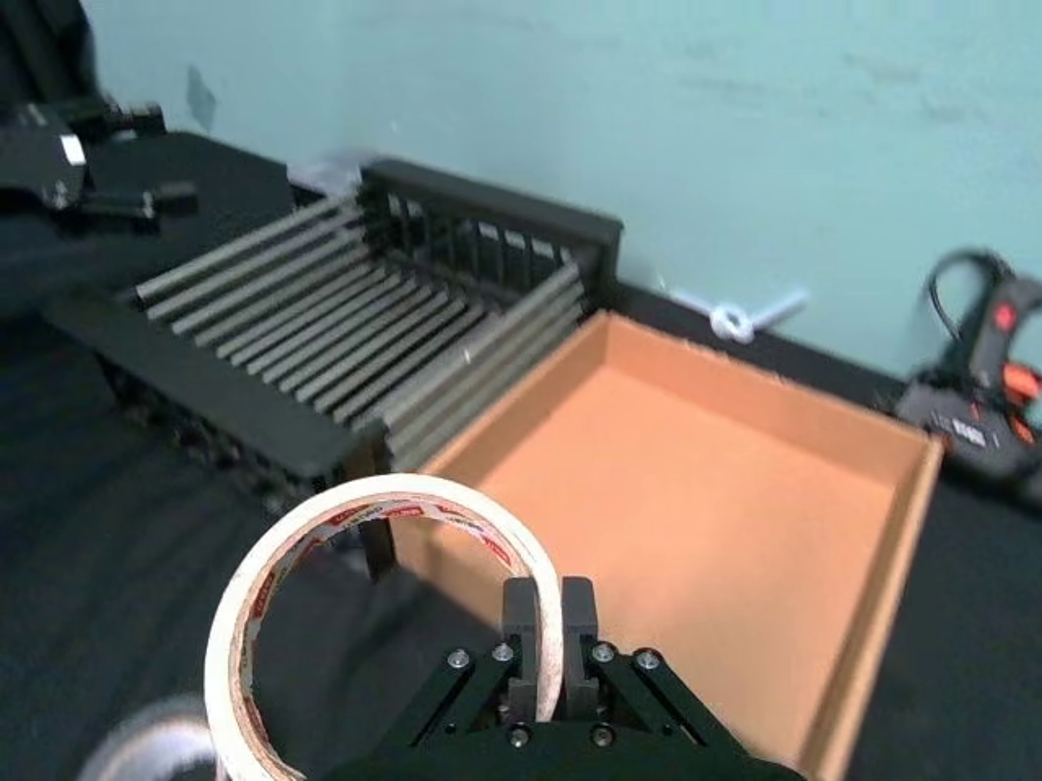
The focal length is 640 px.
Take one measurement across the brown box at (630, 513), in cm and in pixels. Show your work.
Physical span ≈ 20.4 cm
Edges: (451, 444), (894, 616)
Apparent span = √((894 - 451)² + (616 - 444)²) = 475 px
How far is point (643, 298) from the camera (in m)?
0.500
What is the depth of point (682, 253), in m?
0.475
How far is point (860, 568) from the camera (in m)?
0.311
